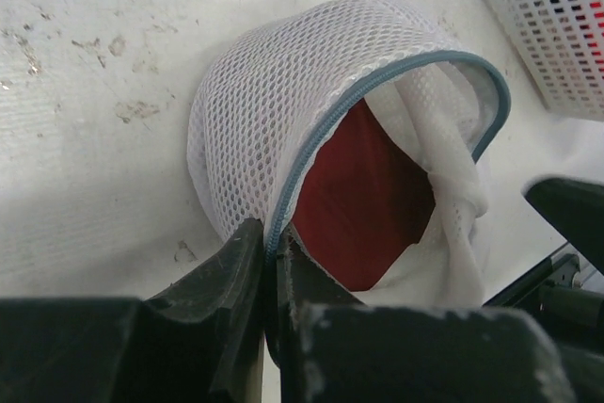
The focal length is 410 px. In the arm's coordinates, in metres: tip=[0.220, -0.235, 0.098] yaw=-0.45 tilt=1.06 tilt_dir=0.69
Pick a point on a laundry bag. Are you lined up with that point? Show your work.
Laundry bag: pixel (343, 78)
Going straight down, the gripper lands at: (180, 217)
Error right in the picture ≈ 0.006 m
Error up in the picture ≈ 0.050 m
Picture right, in the arm's axes = (cos(yaw), sin(yaw)) = (cos(-0.45), sin(-0.45)) = (0.900, -0.435)
Picture up, in the arm's axes = (-sin(yaw), cos(yaw)) = (0.435, 0.900)
Move = error right × picture right + error up × picture up = 0.006 × (0.900, -0.435) + 0.050 × (0.435, 0.900) = (0.027, 0.042) m
Target = tip + move = (0.220, -0.235) + (0.027, 0.042) = (0.247, -0.193) m
Length of the move = √(0.027² + 0.042²) = 0.050 m
Lined up (within 0.02 m)? 0.050 ≥ 0.02, so no
